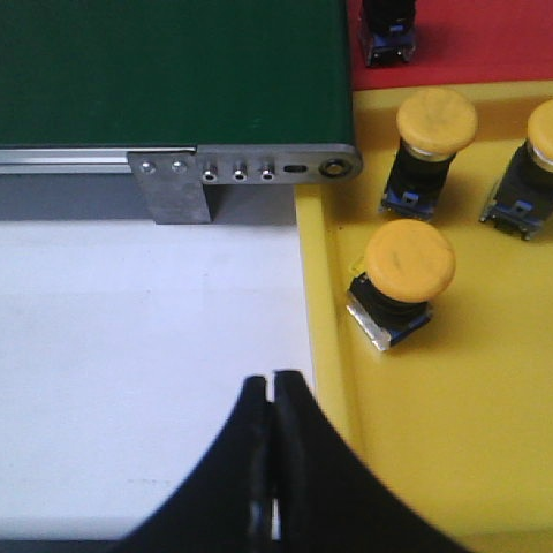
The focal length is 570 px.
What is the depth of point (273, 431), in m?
0.090
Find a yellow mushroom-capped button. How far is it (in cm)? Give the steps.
Position in the image: (408, 256)
Edges: (378, 230), (440, 292)
Size in pixels = sqrt((440 - 378)**2 + (292 - 230)**2) = 88 px
Actual size ~ 3.6 cm
Depth = focal length * actual size / size in pixels = 570 * 3.6 / 88 = 23.3 cm
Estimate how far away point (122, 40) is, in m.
0.301
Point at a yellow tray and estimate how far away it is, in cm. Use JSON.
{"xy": [498, 419], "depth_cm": 28.1}
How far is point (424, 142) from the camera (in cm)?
26.2
